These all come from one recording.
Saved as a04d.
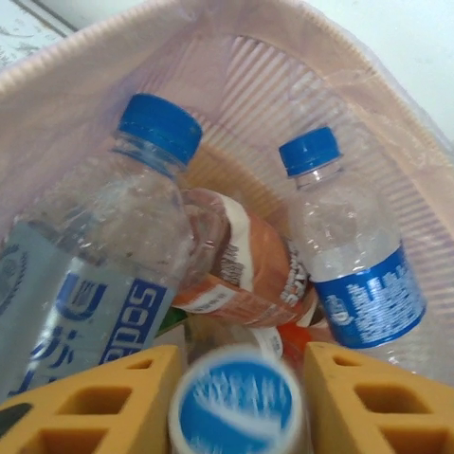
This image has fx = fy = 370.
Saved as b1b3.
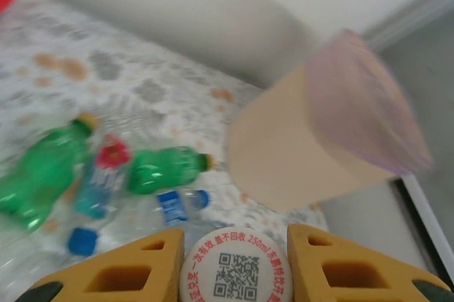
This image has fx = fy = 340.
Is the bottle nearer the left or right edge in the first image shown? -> Right.
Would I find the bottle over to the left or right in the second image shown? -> Left.
